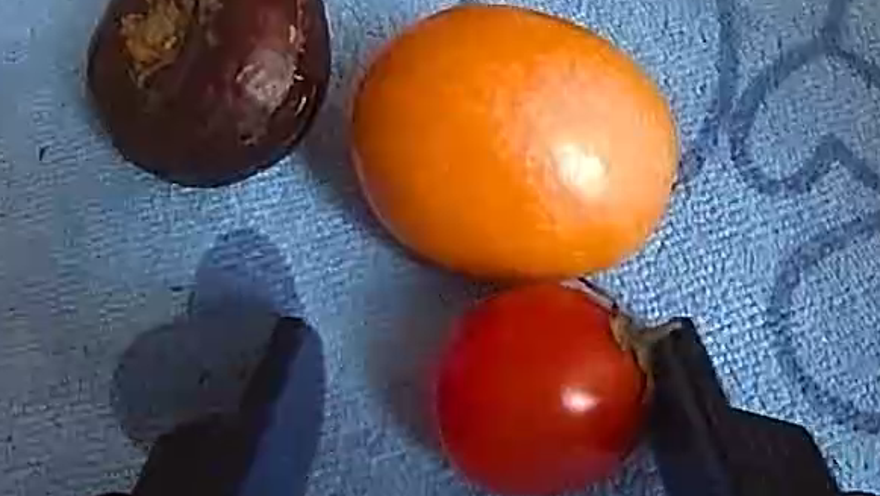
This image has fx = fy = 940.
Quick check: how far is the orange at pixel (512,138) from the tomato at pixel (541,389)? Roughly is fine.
3 centimetres
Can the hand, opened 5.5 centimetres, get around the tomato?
Yes.
